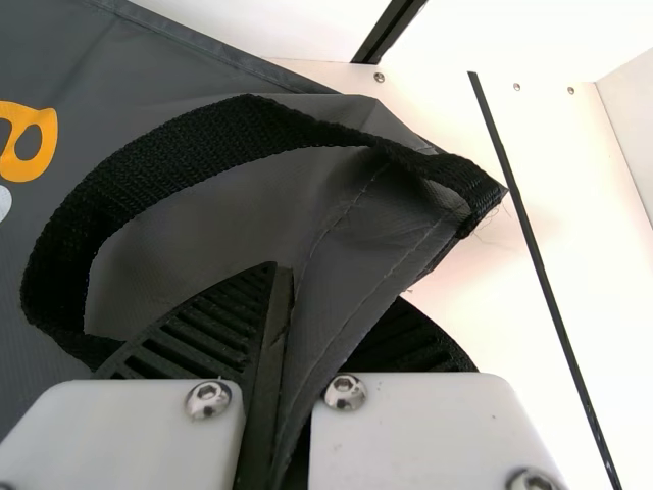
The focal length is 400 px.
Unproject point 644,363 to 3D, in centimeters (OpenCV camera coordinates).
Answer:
(44.5, 17.5, 55.2)

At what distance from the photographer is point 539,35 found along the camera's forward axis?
0.526 m

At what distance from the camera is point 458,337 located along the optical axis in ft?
1.434

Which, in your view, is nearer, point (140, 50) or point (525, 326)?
point (140, 50)

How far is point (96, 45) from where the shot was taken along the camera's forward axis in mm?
315

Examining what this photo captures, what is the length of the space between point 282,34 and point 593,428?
58.1cm

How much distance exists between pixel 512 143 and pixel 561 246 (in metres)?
0.160

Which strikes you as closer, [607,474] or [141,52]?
[141,52]

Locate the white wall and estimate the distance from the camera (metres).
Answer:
[532,30], 0.512 metres

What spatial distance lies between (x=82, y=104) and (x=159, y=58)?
0.074 m

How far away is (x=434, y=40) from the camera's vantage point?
480 millimetres

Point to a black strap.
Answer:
(245, 116)

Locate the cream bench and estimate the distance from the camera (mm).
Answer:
(480, 295), 465 mm

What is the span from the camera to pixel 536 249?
0.526m

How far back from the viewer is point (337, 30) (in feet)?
1.372

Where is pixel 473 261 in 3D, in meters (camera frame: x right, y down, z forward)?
(0.177, 0.028, 0.476)

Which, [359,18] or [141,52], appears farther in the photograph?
[359,18]

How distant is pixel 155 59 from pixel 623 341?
0.665 m

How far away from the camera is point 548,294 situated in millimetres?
512

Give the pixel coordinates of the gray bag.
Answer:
[214, 235]

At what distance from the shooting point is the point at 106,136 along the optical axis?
292 mm
